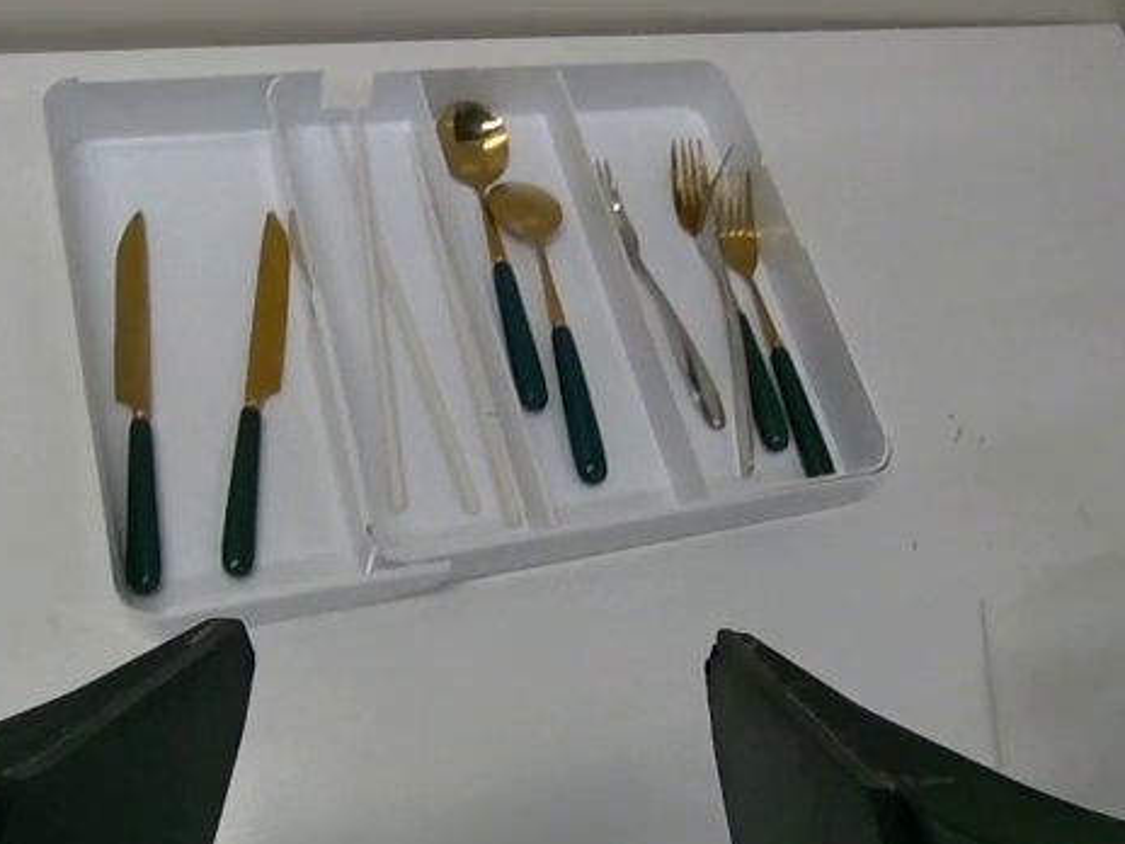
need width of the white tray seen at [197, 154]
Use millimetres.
371 mm.
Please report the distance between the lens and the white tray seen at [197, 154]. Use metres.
0.486 m.
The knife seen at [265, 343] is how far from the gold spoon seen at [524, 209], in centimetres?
15.8 cm.
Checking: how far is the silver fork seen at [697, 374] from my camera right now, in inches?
19.7 in.
